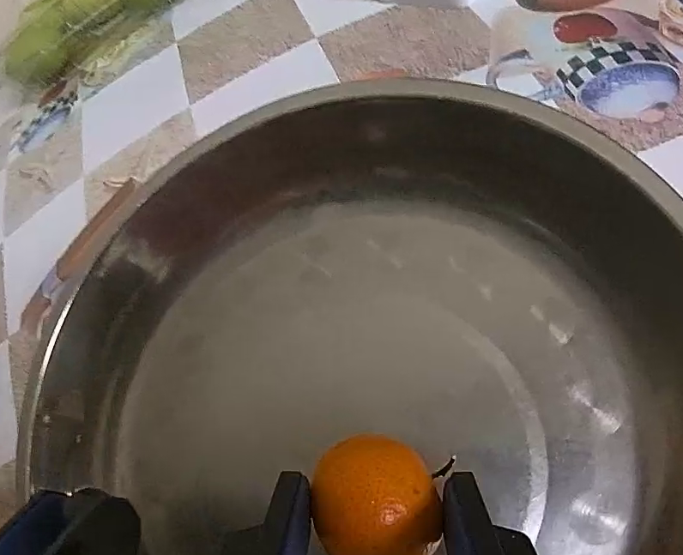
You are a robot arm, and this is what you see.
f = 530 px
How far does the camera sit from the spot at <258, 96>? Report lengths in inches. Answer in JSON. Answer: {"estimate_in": 8.6}
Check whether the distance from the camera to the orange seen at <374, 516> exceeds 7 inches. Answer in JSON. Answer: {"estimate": false}
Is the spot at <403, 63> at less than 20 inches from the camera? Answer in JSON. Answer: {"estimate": true}
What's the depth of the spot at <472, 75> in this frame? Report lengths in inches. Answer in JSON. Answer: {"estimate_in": 7.3}
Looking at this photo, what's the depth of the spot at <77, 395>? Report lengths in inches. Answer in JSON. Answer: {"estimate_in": 6.7}
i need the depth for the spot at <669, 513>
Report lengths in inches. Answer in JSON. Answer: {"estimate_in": 4.3}
